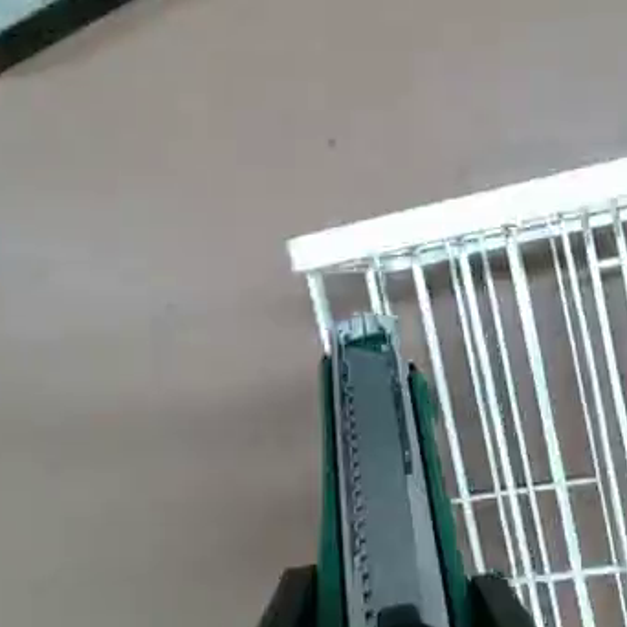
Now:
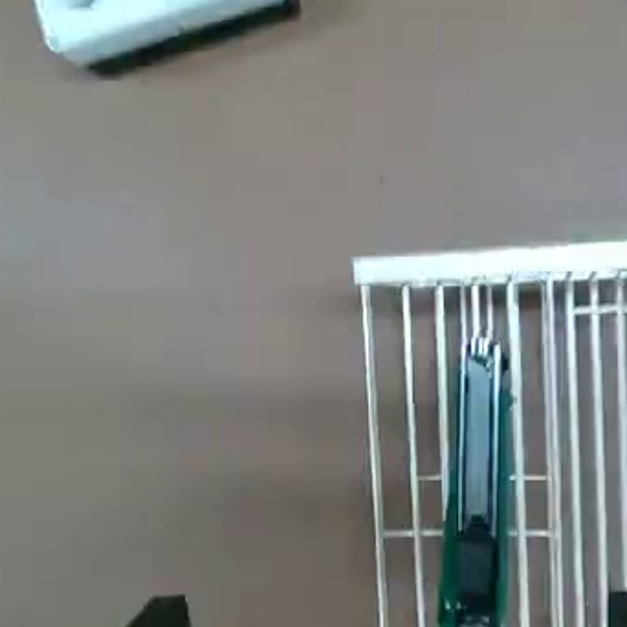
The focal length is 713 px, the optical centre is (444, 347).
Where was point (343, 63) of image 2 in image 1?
[260, 7]
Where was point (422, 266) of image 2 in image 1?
[384, 232]
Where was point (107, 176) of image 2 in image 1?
[4, 199]
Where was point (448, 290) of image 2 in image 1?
[430, 268]
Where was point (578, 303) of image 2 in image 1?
[602, 255]
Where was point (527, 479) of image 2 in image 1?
[572, 480]
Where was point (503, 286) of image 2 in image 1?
[502, 250]
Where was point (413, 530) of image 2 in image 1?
hidden
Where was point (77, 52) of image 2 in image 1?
out of view
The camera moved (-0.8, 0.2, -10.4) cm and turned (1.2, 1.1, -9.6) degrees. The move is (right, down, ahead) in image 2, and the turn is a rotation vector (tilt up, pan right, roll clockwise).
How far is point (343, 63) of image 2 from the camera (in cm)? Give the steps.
In image 1: (260, 7)
Lens distortion: small
Corrected for the turn = (260, 7) rotated by (-1.2, -1.1, 9.6) degrees = (305, -3)
Parallax in y = -3 - 63 = -66 px
Pixels from centre = -3 - 347 = -350 px
Depth = (focal length · move down - pixels from centre · move ahead) / parallax = (713 · 0.2 - (-350) · (-10.4)) / (-66) = (142.6 - 3640) / (-66) = -3497.4 / (-66) = 53.0 cm
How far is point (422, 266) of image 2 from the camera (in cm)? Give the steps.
In image 1: (384, 232)
Lens distortion: small
Corrected for the turn = (384, 232) rotated by (-1.2, -1.1, 9.6) degrees = (389, 238)
Parallax in x = 389 - 422 = -33 px
Pixels from centre = 389 - 444 = -55 px
Depth = (focal length · move right - pixels from centre · move ahead) / parallax = (713 · (-0.8) - (-55) · (-10.4)) / (-33) = (-570.4 - 572) / (-33) = -1142.4 / (-33) = 34.6 cm
